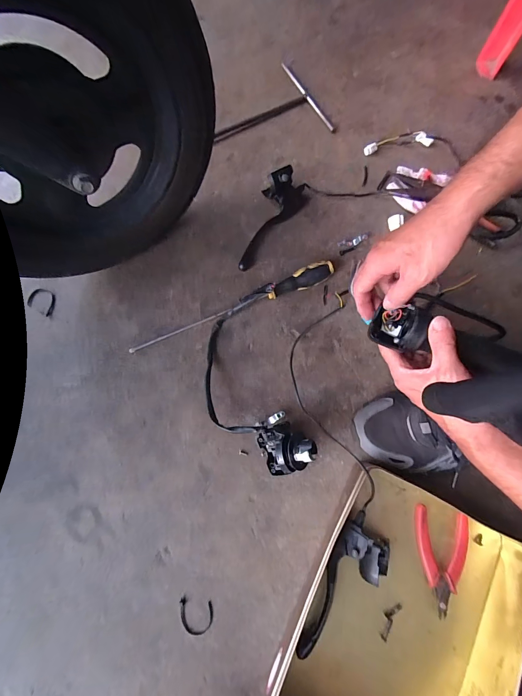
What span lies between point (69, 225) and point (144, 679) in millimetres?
594

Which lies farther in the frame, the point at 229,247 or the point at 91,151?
the point at 229,247

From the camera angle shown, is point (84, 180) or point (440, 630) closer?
point (84, 180)

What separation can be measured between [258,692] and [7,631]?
12.95 inches

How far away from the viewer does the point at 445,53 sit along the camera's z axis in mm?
658

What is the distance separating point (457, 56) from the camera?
2.149ft

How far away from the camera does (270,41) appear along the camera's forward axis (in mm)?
685

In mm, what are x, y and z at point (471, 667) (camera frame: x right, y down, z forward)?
(250, 379, 372)

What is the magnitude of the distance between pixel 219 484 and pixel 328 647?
227 millimetres

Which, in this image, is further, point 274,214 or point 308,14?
point 308,14

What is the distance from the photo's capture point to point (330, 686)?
0.374m

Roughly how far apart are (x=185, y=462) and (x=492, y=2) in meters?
1.174

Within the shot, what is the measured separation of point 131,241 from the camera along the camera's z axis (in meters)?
0.486

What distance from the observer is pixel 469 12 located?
0.697 meters

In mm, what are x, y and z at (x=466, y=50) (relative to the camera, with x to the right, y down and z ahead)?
(433, -627, 660)

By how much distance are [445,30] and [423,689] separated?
115.9 centimetres

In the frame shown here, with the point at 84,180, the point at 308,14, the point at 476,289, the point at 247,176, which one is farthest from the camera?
the point at 308,14

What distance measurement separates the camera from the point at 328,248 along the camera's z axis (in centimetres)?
53.0

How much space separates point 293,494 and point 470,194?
0.391 m

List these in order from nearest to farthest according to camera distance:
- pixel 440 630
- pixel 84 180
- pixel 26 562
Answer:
pixel 84 180 → pixel 440 630 → pixel 26 562

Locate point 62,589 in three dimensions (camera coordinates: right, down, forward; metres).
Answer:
(-0.264, 0.321, 0.418)

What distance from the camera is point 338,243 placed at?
51.5 cm

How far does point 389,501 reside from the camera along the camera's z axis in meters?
0.417
